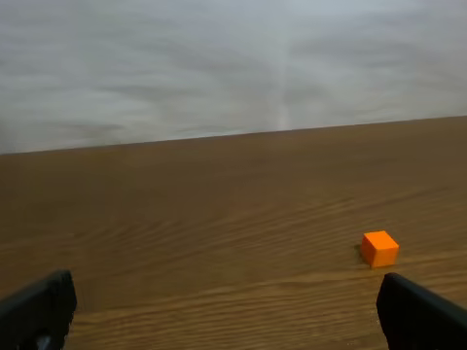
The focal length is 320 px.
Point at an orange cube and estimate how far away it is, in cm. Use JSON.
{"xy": [379, 247], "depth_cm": 32.7}
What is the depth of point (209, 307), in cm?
29.2
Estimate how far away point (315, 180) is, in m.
0.49
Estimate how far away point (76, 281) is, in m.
0.32
